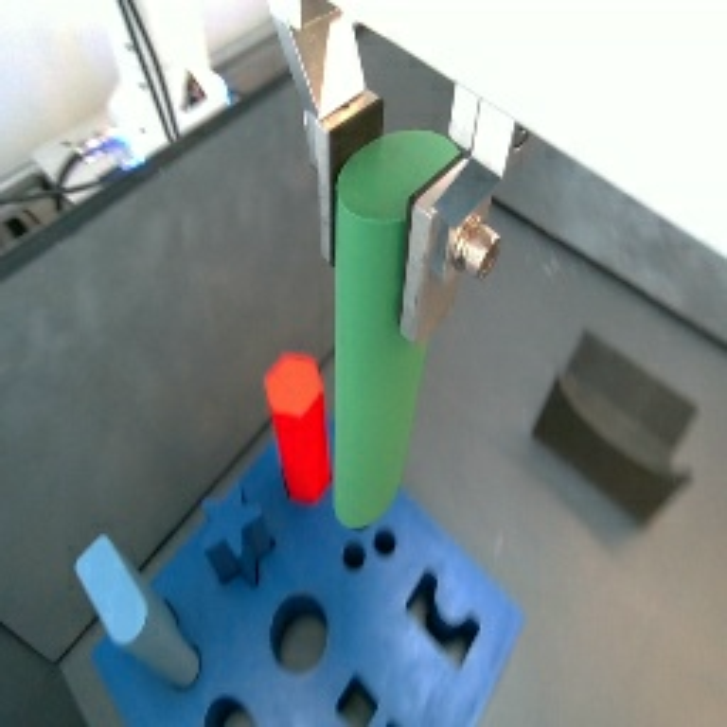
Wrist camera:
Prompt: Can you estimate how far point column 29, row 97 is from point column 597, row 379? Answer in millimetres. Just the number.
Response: 904

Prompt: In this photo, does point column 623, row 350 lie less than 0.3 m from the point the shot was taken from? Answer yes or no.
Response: no

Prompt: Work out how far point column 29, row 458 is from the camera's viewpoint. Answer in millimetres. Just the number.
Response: 351

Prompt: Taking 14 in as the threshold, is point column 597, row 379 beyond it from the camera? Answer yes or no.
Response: yes

